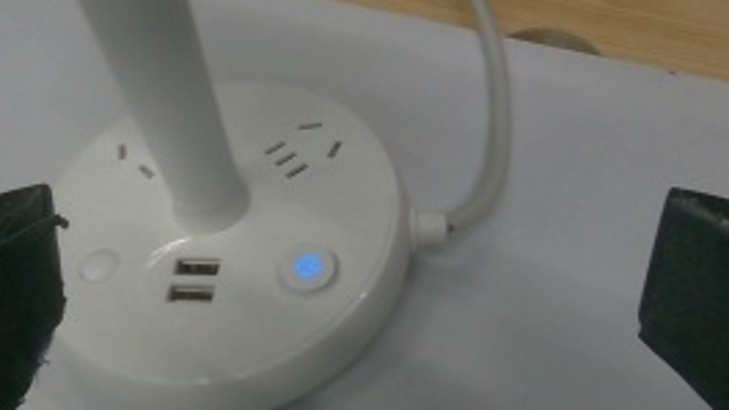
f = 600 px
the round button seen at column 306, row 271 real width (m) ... 0.016
